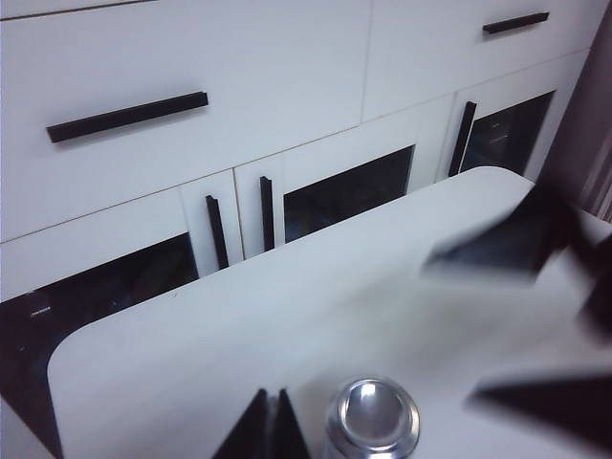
The distance from the camera to the handle at <71, 129> is 376 millimetres.
Relative to my fingers, the handle at <71, 129> is on my left.
